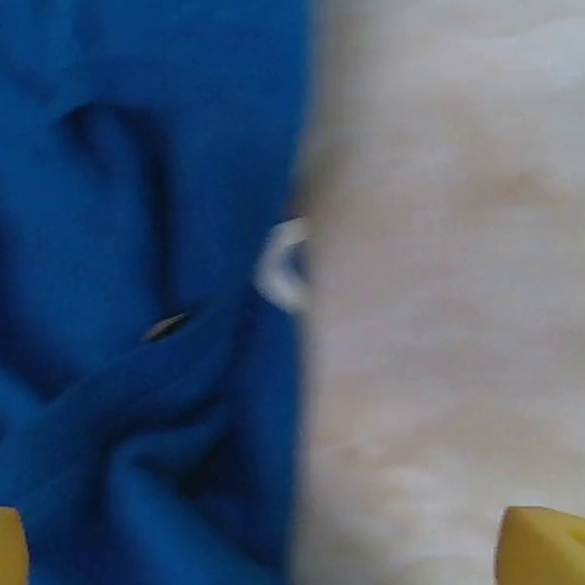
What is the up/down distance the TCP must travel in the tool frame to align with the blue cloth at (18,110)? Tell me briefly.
A correction of 31 mm up.

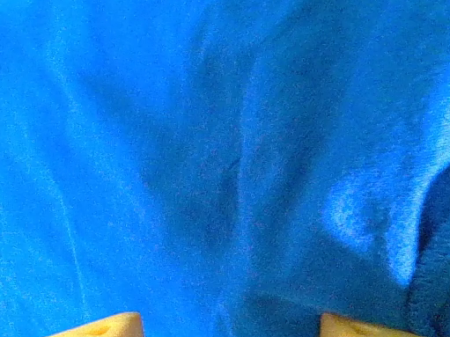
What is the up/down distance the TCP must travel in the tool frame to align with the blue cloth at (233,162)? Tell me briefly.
A correction of 36 mm up.

